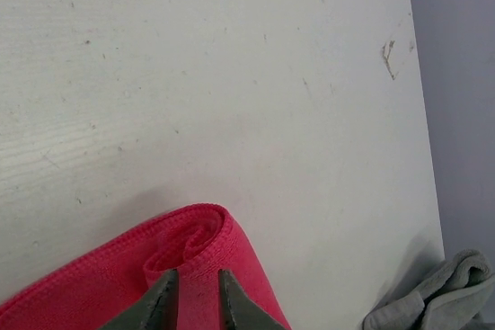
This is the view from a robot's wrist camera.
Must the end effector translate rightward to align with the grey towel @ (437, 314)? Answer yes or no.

yes

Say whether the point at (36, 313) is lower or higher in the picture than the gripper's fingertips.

lower

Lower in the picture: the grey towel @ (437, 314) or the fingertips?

the grey towel @ (437, 314)

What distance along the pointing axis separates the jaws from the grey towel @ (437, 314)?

10.9 cm

